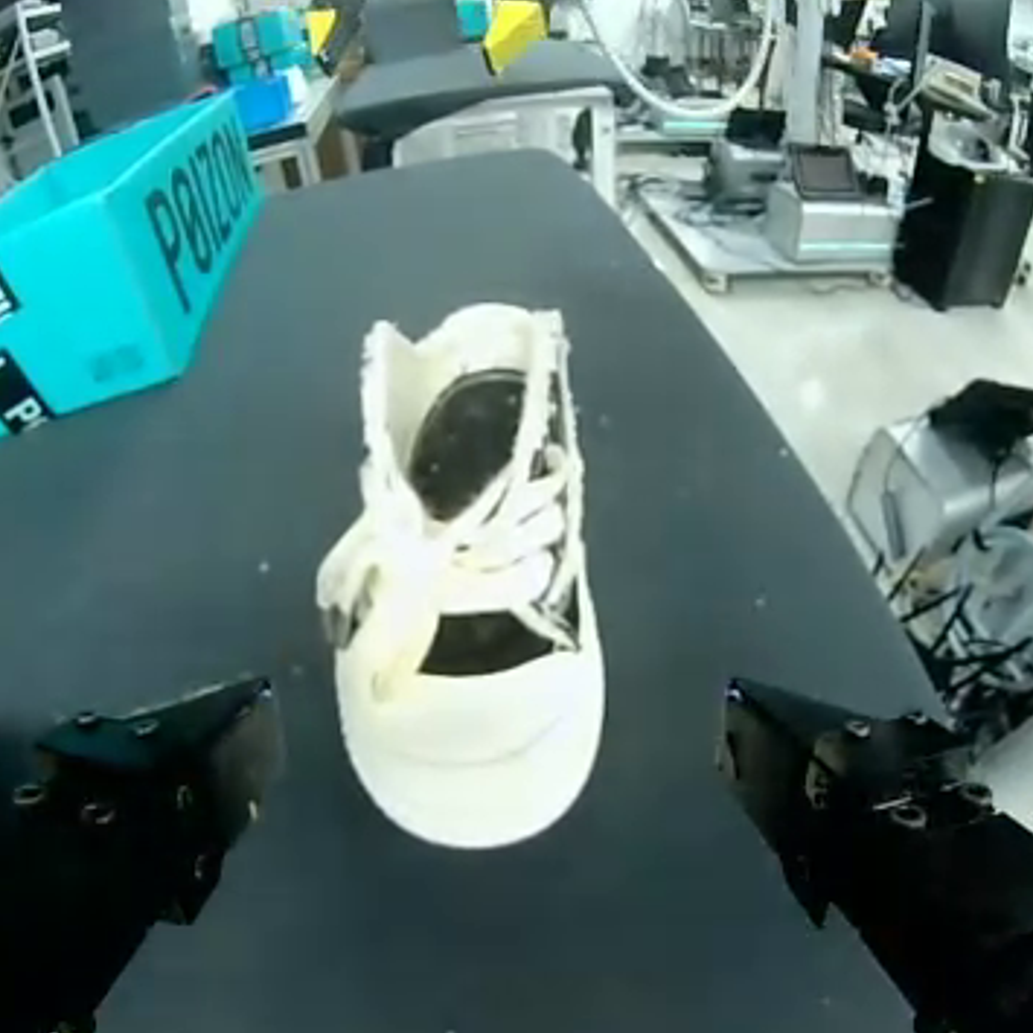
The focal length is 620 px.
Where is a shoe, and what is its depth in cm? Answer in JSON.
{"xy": [461, 592], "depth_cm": 18.6}
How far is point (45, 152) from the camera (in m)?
2.711
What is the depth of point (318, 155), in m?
1.348
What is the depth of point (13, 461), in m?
0.372
